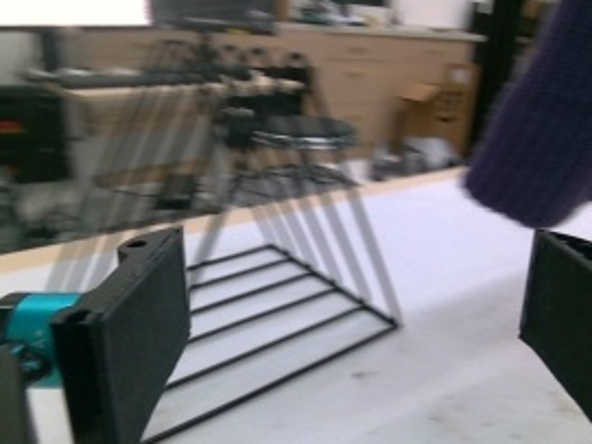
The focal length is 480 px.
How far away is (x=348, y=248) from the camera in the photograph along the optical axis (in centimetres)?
44.8

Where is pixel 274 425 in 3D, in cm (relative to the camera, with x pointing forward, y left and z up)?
(24.4, 1.1, -10.6)

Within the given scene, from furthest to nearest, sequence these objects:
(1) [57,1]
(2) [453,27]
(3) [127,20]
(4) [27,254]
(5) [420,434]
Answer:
(2) [453,27] → (3) [127,20] → (1) [57,1] → (4) [27,254] → (5) [420,434]

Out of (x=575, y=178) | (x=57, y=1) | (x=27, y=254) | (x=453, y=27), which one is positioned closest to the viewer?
(x=575, y=178)

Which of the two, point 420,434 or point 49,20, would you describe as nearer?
point 420,434

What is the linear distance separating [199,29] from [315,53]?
1.157 metres

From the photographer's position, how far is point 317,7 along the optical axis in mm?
3105

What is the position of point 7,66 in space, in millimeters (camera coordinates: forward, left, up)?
(2741, 1631, 878)

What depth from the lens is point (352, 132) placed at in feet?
4.641

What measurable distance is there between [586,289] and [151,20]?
6.273ft

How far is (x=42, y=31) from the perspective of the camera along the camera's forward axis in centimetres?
152.5

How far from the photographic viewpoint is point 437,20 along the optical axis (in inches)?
147.48

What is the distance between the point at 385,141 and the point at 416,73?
1.695ft

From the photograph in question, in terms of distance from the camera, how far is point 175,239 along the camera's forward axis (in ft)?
0.318

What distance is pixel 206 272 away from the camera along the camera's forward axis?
0.396m

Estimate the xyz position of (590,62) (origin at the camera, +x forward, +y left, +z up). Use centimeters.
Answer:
(16.9, -10.7, 5.8)

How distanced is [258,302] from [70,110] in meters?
1.600

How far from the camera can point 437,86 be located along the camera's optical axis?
10.252 feet

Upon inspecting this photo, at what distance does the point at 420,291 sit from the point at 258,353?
148mm

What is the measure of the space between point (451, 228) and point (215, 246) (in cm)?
24.8

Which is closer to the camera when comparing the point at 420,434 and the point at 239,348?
the point at 420,434

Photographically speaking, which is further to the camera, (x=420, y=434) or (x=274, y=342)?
(x=274, y=342)

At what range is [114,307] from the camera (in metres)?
0.071
